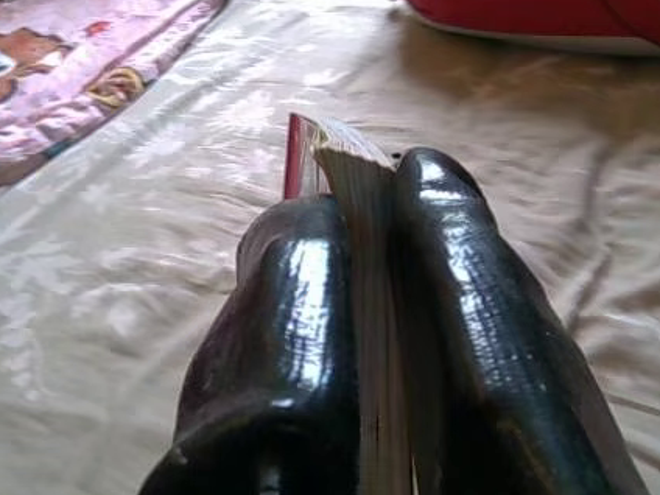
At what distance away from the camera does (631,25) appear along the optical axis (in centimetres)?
60.9

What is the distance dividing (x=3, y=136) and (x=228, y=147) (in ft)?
0.866

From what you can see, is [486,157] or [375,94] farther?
[375,94]

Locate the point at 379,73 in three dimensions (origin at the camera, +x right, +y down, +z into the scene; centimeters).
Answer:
(5.7, -20.7, 74.4)

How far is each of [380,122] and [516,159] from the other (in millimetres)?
159

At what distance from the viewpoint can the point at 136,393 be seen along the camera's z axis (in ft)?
1.459

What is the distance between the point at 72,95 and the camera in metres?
0.787

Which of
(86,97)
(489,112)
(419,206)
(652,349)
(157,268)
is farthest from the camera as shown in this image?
(86,97)

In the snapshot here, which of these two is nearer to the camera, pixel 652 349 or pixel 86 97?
pixel 652 349

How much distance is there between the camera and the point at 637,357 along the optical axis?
39.0cm

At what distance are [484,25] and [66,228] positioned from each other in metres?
0.501

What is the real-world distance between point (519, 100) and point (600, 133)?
99 millimetres

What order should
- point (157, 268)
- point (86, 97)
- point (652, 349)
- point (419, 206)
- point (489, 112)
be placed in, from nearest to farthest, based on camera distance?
point (419, 206)
point (652, 349)
point (157, 268)
point (489, 112)
point (86, 97)

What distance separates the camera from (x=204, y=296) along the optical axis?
0.506 meters

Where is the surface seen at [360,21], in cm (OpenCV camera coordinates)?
(4.0, -31.3, 86.3)

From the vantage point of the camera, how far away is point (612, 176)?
20.85 inches

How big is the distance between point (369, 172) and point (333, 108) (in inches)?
24.52

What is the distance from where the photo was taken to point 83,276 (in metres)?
0.552

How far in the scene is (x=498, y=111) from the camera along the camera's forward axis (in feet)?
2.089

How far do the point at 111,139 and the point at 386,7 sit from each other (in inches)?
16.75

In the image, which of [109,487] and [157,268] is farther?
[157,268]

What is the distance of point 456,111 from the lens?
0.652m

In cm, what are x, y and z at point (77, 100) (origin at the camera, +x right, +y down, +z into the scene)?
(-31.0, -17.9, 77.4)
